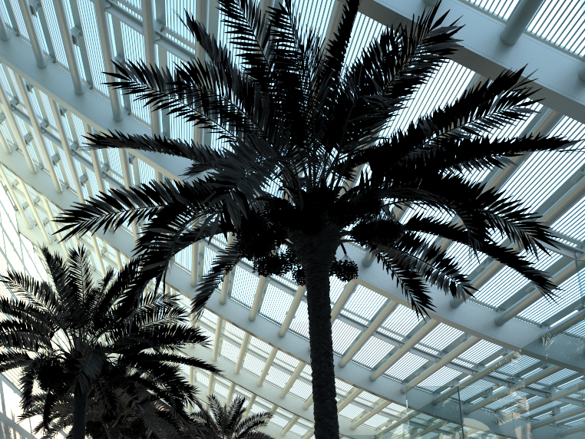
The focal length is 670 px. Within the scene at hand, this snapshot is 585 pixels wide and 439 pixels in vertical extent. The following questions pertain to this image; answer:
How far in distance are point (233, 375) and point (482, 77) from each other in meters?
17.8

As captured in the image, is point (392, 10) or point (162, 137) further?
point (162, 137)

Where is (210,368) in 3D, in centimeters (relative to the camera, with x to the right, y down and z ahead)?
(-152, 272, 1215)

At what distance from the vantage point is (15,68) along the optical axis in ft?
46.9

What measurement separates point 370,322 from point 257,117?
992 centimetres

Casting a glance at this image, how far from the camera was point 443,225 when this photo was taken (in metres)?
7.26

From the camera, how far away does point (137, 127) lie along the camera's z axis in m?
14.0

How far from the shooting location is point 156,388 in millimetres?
12701

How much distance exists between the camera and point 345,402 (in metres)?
21.3

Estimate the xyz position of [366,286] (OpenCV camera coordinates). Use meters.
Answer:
(1.47, 1.32, 13.37)

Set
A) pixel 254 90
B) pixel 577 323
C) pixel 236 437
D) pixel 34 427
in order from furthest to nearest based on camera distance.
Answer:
pixel 236 437 > pixel 34 427 > pixel 254 90 > pixel 577 323

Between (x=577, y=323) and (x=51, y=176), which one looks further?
(x=51, y=176)

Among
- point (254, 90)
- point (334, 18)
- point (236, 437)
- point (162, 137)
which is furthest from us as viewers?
point (236, 437)

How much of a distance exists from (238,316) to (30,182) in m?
7.20

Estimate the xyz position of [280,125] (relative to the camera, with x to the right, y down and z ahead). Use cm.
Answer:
(-12, -87, 676)

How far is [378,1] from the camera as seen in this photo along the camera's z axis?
26.4 feet

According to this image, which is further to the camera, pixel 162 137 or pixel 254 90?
pixel 162 137

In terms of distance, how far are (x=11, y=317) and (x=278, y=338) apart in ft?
26.5

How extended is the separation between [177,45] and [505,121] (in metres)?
5.92

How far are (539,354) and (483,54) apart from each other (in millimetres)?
4164

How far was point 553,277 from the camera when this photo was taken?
1131cm

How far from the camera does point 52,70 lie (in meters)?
14.3

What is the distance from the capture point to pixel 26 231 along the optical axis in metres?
25.5
